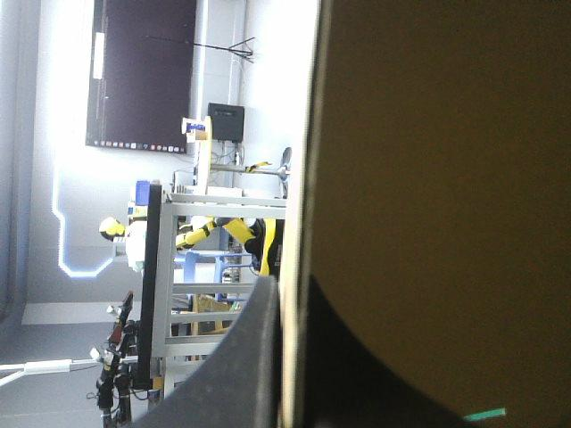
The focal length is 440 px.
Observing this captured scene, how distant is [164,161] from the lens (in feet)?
22.26

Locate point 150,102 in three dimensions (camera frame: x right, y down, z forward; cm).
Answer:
(-193.9, -131.6, 653.8)

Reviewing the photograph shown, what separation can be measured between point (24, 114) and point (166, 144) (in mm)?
1988

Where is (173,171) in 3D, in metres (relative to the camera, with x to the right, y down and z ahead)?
(-1.668, -0.313, 6.806)

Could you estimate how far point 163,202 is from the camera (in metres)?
1.81

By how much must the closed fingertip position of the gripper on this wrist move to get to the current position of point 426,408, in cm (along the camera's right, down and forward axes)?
(1.8, -0.2, -5.9)

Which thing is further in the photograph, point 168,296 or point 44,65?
point 44,65

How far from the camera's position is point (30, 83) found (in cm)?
635.5

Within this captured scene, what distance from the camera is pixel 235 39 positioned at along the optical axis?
22.143 feet

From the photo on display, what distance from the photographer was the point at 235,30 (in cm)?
672.8

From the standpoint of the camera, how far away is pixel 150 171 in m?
6.77

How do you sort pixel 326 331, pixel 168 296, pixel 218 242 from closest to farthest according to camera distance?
pixel 326 331, pixel 168 296, pixel 218 242

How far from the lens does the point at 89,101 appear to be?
20.957 feet

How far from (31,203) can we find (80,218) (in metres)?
0.70

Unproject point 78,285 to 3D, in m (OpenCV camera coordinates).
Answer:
(-3.134, 1.449, 6.850)

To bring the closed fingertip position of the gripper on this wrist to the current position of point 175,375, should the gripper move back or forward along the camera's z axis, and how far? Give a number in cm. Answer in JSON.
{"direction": "forward", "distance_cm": 174.5}

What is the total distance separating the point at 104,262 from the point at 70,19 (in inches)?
141.81

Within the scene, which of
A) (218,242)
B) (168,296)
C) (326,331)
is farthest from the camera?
(218,242)

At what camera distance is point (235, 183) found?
6.68 metres

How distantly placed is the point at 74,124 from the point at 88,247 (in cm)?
186.4

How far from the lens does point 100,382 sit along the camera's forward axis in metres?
1.87

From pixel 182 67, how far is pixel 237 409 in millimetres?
6933

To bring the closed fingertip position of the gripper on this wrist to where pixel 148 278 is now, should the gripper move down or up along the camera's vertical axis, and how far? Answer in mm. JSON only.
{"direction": "down", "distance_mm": 313}

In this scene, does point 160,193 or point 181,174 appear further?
point 181,174

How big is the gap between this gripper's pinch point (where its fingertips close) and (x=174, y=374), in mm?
1945

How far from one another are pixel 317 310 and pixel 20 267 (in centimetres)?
766.0

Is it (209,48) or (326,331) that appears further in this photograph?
(209,48)
